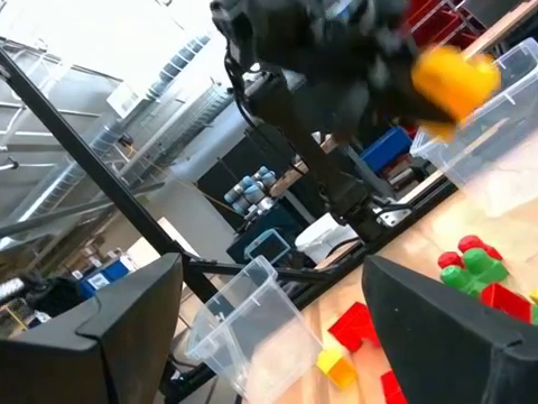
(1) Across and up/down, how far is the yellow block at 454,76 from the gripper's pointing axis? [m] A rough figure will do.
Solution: 0.18 m right, 0.05 m up
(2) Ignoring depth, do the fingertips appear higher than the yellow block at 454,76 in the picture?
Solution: no
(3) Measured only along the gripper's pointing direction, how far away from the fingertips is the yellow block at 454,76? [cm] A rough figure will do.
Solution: ~25 cm
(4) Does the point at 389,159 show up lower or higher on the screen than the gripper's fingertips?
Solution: higher
